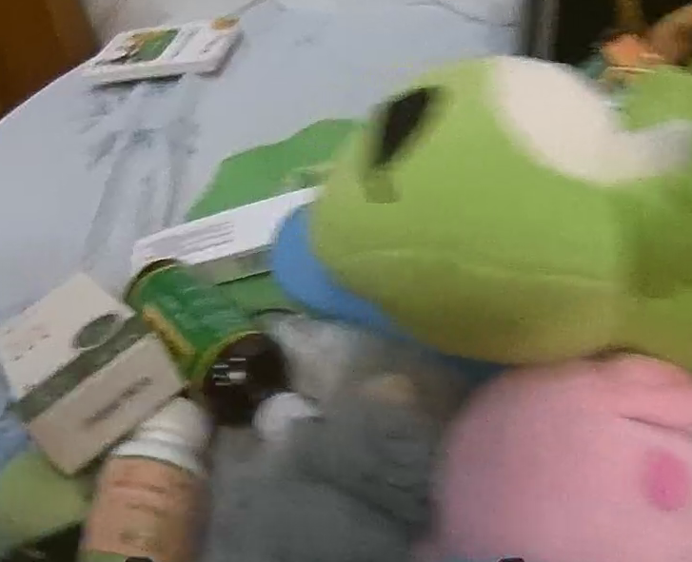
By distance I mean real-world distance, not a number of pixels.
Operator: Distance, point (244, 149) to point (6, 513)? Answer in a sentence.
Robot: It comes to 33.6 cm.
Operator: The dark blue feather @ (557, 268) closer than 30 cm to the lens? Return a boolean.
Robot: I can't spot any dark blue feather.
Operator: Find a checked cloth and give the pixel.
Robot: I don't see a checked cloth.
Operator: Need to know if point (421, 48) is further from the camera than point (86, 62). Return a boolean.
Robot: false
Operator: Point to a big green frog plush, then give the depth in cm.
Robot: (623, 240), 13.5 cm
